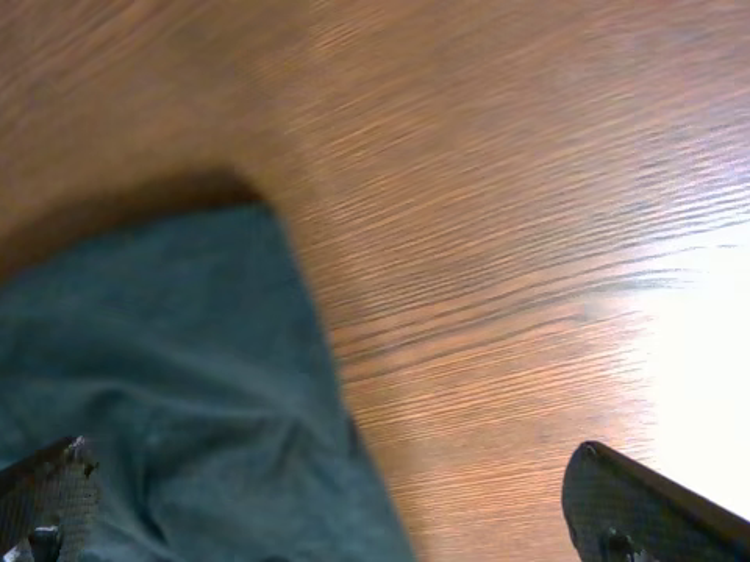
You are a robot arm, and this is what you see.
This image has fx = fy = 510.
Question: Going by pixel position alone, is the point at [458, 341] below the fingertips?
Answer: No.

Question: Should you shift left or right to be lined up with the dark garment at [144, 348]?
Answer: Left.

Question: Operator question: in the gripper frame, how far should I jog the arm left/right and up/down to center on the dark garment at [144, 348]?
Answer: 9.2 cm to the left; 6.4 cm down.

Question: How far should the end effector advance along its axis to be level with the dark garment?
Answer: 14.0 cm.

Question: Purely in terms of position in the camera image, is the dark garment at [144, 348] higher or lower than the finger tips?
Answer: Higher.

